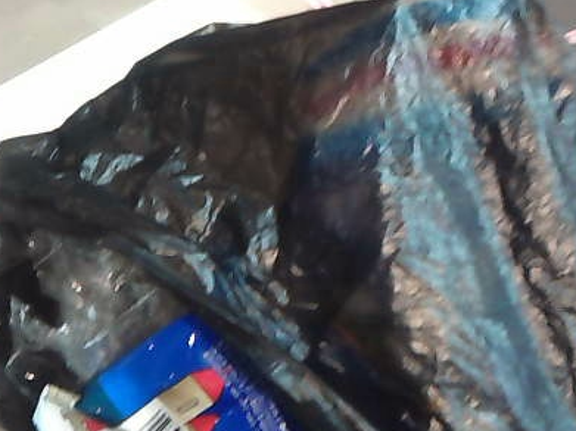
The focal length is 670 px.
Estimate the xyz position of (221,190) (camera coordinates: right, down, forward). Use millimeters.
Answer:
(-22, -8, 224)

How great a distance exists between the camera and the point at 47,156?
0.260 m

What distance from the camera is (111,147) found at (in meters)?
0.249

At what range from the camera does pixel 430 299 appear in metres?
0.178

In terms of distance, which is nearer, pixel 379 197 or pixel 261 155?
pixel 379 197

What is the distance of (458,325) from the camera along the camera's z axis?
6.92 inches

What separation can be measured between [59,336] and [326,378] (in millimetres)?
92

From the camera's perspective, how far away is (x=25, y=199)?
0.230 m

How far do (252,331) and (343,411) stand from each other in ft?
0.101

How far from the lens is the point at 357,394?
176 millimetres

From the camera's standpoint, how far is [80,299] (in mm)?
216

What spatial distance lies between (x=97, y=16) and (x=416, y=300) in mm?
2260

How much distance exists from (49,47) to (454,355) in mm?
2190

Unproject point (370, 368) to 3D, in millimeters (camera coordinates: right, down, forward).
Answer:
(22, 41, 179)

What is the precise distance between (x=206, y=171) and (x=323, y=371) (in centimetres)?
8.5

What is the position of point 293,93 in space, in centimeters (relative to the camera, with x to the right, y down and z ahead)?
(0.2, -3.9, 21.7)

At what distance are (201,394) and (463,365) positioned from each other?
0.082 metres

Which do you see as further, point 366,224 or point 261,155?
point 261,155

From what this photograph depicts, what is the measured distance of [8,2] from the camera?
232.0cm

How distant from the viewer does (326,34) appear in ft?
0.720
